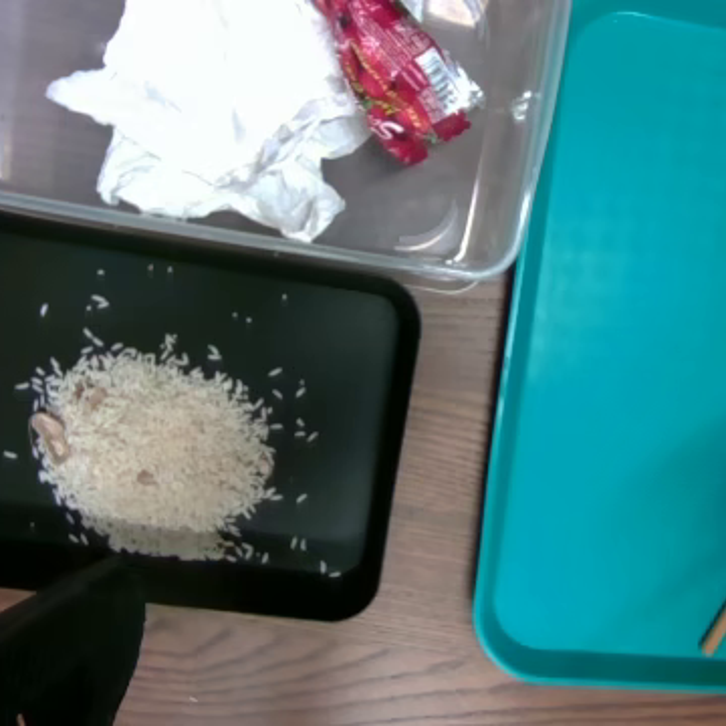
Distance from the end of the fingers to the white napkin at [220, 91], please. A rough figure will do. Don't use digits.
thirty-one centimetres
Do the fingers need to come up or go down in the wrist cam's view to aim at the red wrapper?
up
Which direction and how far sideways to align the fingertips with the red wrapper? A rough figure will do. Don't use digits.
two centimetres to the left
what's the forward distance to the red wrapper from the fingertips along the tool axis
A rough figure will do. Don't use digits.
thirty centimetres
